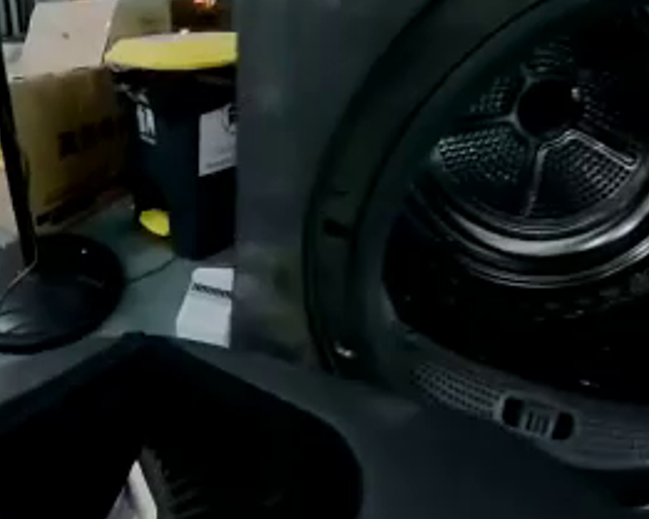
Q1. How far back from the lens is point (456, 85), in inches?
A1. around 8.0in

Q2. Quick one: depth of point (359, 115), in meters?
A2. around 0.222m

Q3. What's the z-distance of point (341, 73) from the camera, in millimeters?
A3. around 211mm

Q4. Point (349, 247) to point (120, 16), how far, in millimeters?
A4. around 1062mm

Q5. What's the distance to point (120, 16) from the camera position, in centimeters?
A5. around 83.6cm

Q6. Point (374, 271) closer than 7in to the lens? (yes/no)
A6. no

